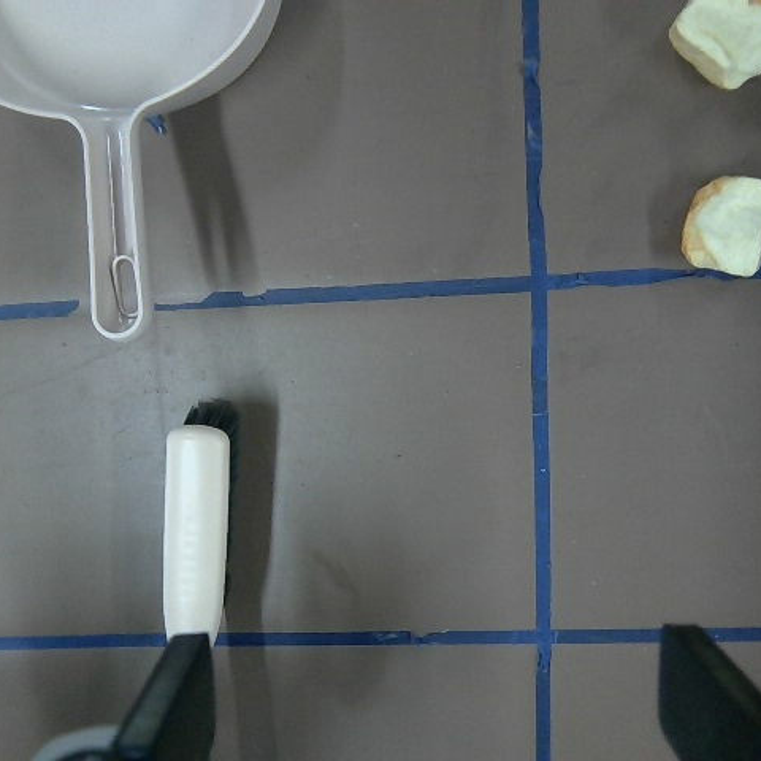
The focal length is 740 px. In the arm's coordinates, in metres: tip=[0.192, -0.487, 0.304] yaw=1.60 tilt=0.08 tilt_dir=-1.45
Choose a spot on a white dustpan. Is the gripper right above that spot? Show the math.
White dustpan: at (95, 64)
Where the gripper would land: (437, 409)
Error right in the image ≈ -0.213 m
Error up in the image ≈ 0.222 m
Image right, in the arm's axes = (cos(yaw), sin(yaw)) = (cos(1.60), sin(1.60)) = (-0.029, 1.000)
Image up, in the arm's axes = (-sin(yaw), cos(yaw)) = (-1.000, -0.029)
Move = error right × image right + error up × image up = -0.213 × (-0.029, 1.000) + 0.222 × (-1.000, -0.029) = (-0.216, -0.219) m
Goal = tip + move = (0.192, -0.487) + (-0.216, -0.219) = (-0.024, -0.706) m
Length of the move = √((-0.216)² + (-0.219)²) = 0.308 m
Lined up (within 0.02 m)? 0.308 ≥ 0.02, so no
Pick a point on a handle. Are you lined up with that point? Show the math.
Handle: at (121, 305)
Where the gripper would land: (437, 409)
Error right in the image ≈ -0.178 m
Error up in the image ≈ 0.072 m
Image right, in the arm's axes = (cos(yaw), sin(yaw)) = (cos(1.60), sin(1.60)) = (-0.029, 1.000)
Image up, in the arm's axes = (-sin(yaw), cos(yaw)) = (-1.000, -0.029)
Move = error right × image right + error up × image up = -0.178 × (-0.029, 1.000) + 0.072 × (-1.000, -0.029) = (-0.067, -0.180) m
Goal = tip + move = (0.192, -0.487) + (-0.067, -0.180) = (0.125, -0.667) m
Length of the move = √((-0.067)² + (-0.180)²) = 0.192 m
Lined up (within 0.02 m)? 0.192 ≥ 0.02, so no
